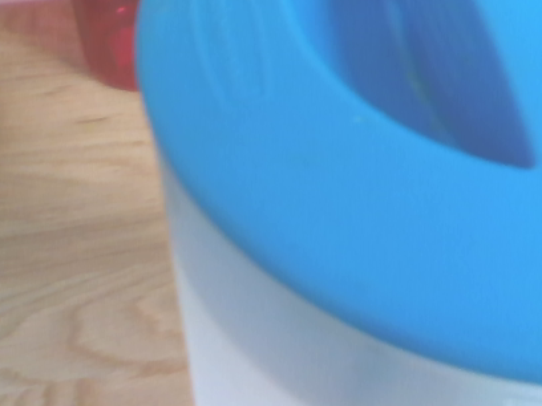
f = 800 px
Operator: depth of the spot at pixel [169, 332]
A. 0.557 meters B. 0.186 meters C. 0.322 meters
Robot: C.
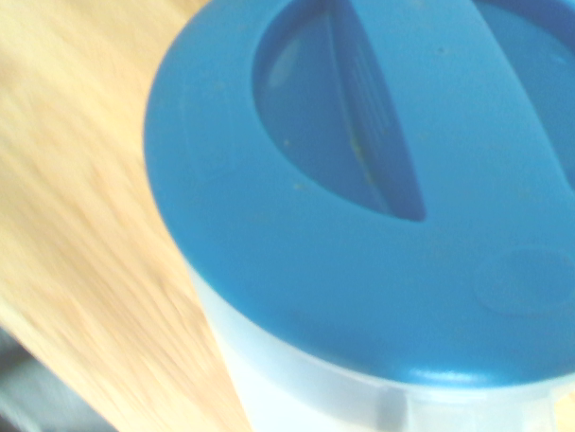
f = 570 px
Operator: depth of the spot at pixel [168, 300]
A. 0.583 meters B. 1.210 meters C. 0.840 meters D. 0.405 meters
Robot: D.
